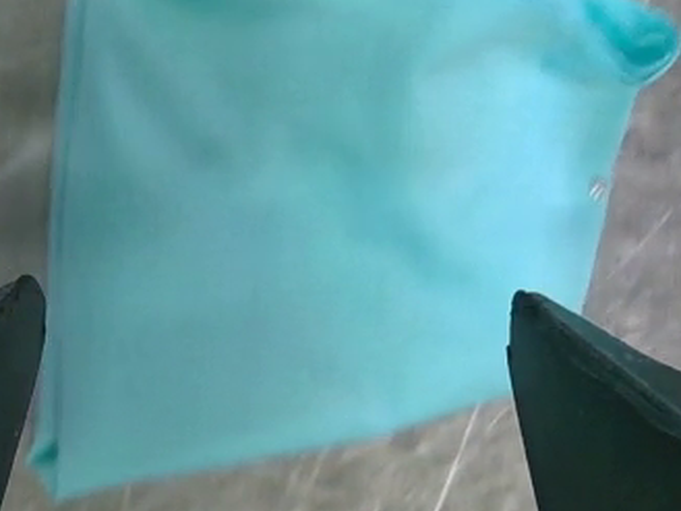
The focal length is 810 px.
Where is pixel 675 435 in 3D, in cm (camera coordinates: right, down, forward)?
(3.4, 1.8, 8.5)

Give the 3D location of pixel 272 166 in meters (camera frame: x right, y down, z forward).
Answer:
(-0.021, -0.027, 0.248)

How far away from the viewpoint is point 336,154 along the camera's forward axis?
25.7cm

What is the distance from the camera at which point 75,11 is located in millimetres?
212

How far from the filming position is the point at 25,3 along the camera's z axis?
8.06 inches

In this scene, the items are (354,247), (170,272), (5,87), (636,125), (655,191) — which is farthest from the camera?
(655,191)

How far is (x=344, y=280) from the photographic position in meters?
0.275

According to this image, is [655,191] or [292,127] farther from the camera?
[655,191]

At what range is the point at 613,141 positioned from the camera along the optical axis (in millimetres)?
323

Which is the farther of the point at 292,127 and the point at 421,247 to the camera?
the point at 421,247

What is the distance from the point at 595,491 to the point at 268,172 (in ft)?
0.526

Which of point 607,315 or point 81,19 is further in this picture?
point 607,315

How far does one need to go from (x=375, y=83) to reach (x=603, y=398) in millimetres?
170

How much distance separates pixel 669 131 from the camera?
39.8cm

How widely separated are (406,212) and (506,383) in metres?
0.092

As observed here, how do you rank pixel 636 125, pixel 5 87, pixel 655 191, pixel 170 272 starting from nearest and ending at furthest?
pixel 5 87 < pixel 170 272 < pixel 636 125 < pixel 655 191

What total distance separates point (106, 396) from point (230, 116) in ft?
0.294

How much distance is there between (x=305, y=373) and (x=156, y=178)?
3.40 inches

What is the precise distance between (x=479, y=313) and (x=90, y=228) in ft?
0.491

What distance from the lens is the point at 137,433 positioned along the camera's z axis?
9.64 inches

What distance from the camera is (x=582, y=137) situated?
30.9 centimetres

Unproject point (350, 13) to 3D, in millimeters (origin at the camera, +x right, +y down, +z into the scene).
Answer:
(3, -74, 245)

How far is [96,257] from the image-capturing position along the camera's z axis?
0.737ft
